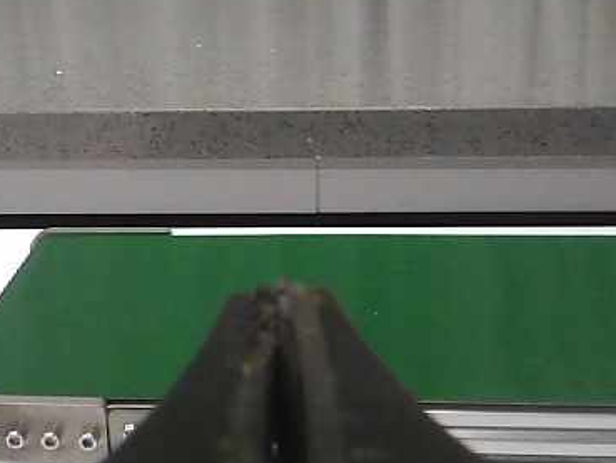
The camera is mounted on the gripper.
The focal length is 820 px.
farther one between the spot at pixel [276, 318] and the spot at pixel [556, 92] = spot at pixel [556, 92]
the spot at pixel [515, 407] range from camera (millimetres) = 328
the spot at pixel [511, 139] camera range (millimetres) = 601
the spot at pixel [568, 142] camera distance (millimetres) = 601
range offset the spot at pixel [418, 167] behind the spot at pixel [15, 338] (millimetres) = 257
